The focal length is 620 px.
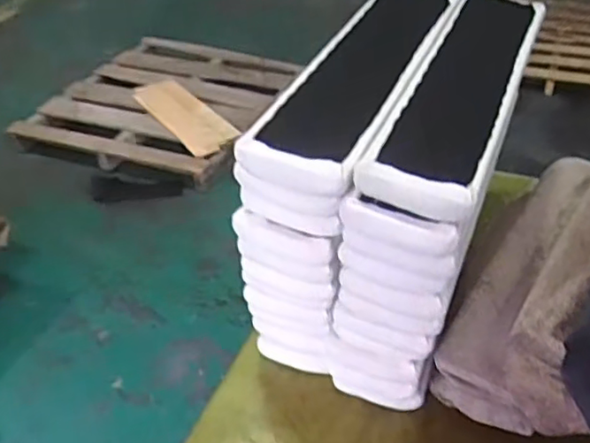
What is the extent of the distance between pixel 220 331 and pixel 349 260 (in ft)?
4.35

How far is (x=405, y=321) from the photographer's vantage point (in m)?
0.71

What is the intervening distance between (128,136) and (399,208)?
2282mm

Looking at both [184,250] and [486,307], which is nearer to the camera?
[486,307]

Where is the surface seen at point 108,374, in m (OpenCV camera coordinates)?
(-0.570, 0.471, 1.917)

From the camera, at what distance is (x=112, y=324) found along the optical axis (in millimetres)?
2061

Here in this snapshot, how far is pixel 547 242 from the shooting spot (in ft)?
2.95

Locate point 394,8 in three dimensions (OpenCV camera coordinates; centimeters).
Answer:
(14.9, -31.7, 93.7)

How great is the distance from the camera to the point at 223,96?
8.601 feet

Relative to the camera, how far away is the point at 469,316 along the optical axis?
2.693 feet

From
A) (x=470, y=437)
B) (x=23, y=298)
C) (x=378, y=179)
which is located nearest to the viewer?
(x=378, y=179)

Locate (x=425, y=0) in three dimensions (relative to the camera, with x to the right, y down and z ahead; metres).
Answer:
(0.203, -0.341, 0.966)

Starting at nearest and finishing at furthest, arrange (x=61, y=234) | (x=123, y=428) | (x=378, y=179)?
(x=378, y=179), (x=123, y=428), (x=61, y=234)

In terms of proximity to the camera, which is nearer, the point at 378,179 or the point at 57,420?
the point at 378,179

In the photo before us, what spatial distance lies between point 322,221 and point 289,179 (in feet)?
0.20

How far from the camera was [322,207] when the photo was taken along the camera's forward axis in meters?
0.67

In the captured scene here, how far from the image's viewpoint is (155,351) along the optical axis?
1.96 metres

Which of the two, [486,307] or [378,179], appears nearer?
[378,179]

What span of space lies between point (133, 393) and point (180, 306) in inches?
13.30

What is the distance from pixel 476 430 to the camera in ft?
2.60

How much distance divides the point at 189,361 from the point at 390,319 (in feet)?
4.26

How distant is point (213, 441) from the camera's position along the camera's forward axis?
2.707 ft

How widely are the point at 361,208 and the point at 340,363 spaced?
0.29 metres
